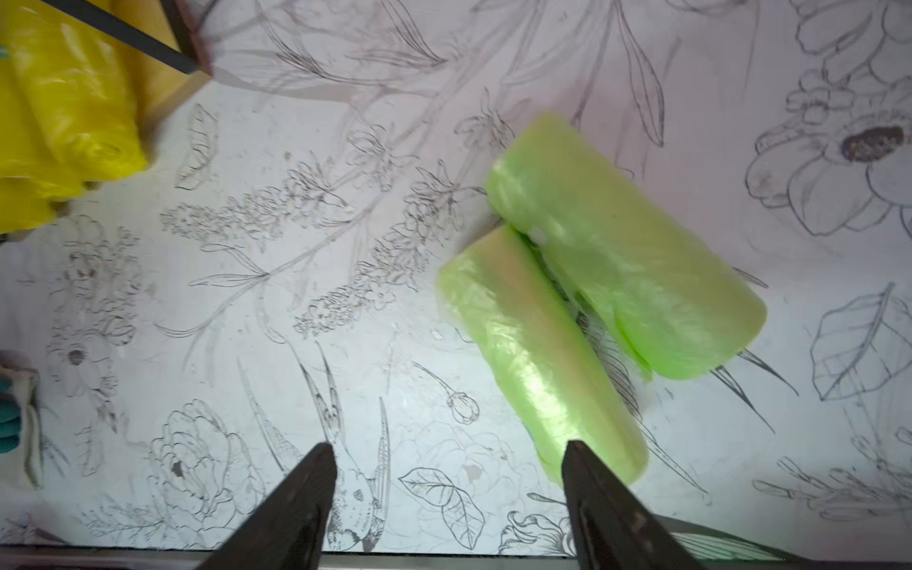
Input: If this photo were mirrored horizontally, which would appear on the right, the outermost yellow roll at (71,74) or the green roll at (682,313)?
Output: The outermost yellow roll
Input: Discarding the one that sits lower in the picture, which of the outermost yellow roll at (71,74) or the green roll at (682,313) is kept?
Output: The outermost yellow roll
Input: Suppose the outermost yellow roll at (71,74) and the green roll at (682,313) traded spots. Would the outermost yellow roll at (71,74) then be nearer the camera than the green roll at (682,313)?
Output: Yes
Input: Suppose the image were accidentally flipped top-to-bottom. On which side of centre would the green roll at (682,313) then be, left or right?
Output: Right
Input: If the photo is trimmed a little at a time from the top, which of the outermost yellow roll at (71,74) or the green roll at (682,313) gets cut off first?
Output: The outermost yellow roll
